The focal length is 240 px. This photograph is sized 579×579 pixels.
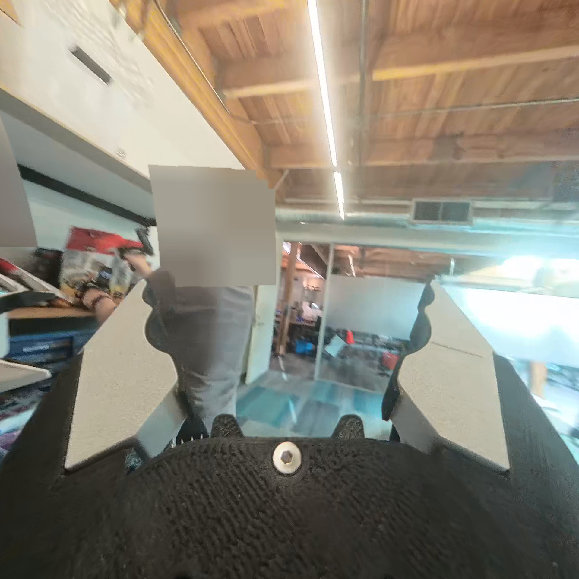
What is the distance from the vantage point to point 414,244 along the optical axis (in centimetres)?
392.5

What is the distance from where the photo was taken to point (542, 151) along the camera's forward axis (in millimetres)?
2602

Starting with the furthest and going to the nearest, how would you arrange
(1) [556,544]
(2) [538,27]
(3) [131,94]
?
(2) [538,27], (3) [131,94], (1) [556,544]

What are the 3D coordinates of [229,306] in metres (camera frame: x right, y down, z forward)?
(-0.185, 0.052, 0.745)

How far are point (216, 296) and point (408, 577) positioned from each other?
2.314 feet

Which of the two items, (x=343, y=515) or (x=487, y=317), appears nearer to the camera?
(x=343, y=515)

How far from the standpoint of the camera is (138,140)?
5.558 feet

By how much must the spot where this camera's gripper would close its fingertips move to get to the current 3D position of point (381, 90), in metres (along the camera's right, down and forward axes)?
(0.898, -1.938, 2.230)

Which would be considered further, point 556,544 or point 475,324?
point 475,324

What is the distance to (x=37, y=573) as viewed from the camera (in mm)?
40

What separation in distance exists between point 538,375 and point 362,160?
4.894 m

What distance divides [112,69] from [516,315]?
4.938 meters

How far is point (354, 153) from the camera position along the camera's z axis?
3128 millimetres

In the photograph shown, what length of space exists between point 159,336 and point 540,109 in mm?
3820

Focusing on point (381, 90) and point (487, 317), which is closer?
point (381, 90)

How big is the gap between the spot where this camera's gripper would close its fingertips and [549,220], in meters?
4.078

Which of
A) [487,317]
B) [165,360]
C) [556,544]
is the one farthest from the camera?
[487,317]

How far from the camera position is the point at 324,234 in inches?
170.71

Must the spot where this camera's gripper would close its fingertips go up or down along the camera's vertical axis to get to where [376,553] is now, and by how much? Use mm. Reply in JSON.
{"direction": "down", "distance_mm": 56}

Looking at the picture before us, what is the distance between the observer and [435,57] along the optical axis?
1.795 m

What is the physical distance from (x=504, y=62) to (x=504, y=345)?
136.00 inches

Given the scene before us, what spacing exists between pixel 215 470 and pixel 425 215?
3597 millimetres

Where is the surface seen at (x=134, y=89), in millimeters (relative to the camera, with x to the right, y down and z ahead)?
(-664, -857, 1042)

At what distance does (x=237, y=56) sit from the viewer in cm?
223.0

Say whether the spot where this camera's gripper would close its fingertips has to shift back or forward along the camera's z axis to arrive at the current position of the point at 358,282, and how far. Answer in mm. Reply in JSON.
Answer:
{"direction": "forward", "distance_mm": 4039}

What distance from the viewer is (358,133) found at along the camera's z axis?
2937 millimetres

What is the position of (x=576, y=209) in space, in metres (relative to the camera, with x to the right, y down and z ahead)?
(3.425, -0.957, 2.903)
